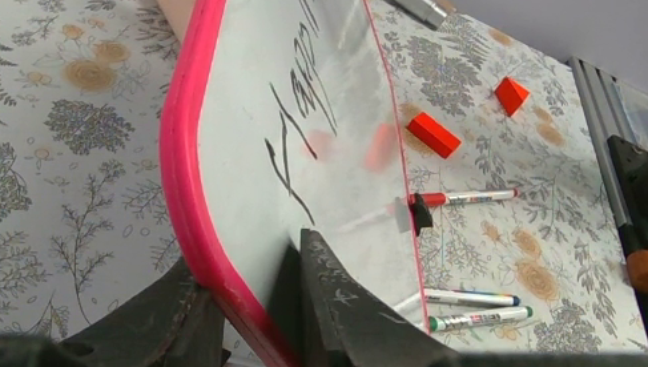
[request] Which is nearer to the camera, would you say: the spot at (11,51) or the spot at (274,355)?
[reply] The spot at (274,355).
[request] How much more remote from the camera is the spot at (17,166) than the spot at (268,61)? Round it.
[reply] Approximately 19 cm.
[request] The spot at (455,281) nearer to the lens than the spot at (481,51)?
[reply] Yes.
